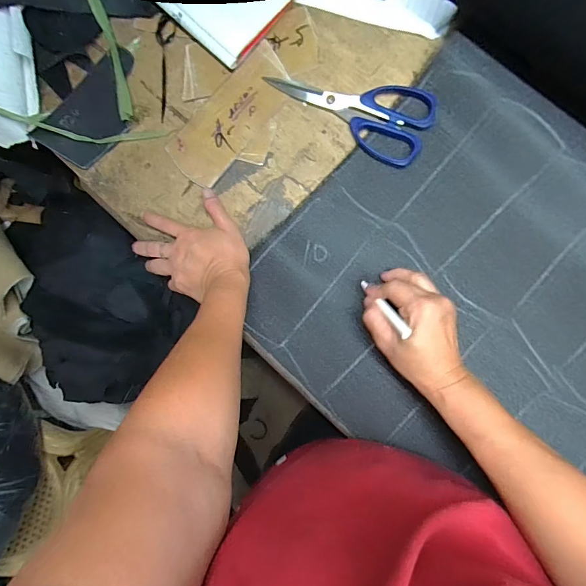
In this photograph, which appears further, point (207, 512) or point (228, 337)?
point (228, 337)

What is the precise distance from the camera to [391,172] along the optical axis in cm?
41.6

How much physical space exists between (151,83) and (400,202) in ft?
1.051

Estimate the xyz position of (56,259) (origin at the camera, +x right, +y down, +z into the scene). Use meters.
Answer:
(-0.381, -0.053, 0.602)

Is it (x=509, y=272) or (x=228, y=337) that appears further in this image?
(x=509, y=272)

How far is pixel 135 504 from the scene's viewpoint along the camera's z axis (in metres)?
0.174

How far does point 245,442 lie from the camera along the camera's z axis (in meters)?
1.157

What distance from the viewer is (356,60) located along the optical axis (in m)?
0.426

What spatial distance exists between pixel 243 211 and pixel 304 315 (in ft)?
0.447

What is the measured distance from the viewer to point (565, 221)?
39.1 cm

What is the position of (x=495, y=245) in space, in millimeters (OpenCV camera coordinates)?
(209, -49, 404)

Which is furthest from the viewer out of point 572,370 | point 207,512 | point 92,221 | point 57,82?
point 92,221

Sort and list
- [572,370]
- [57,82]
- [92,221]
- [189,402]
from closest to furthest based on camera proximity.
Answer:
[189,402] < [572,370] < [57,82] < [92,221]

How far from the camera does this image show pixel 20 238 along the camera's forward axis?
25.58 inches

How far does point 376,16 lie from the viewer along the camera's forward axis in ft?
1.390

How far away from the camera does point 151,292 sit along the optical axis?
0.609m

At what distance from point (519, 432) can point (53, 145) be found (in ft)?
1.840

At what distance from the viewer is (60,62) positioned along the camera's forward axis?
44.4 centimetres

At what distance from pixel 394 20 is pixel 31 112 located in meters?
0.429

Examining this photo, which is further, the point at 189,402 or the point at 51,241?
the point at 51,241

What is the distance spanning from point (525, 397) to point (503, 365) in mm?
38

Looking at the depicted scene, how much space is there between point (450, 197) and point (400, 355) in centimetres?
18.4

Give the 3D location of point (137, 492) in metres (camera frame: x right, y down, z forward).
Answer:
(-0.074, 0.095, 0.180)
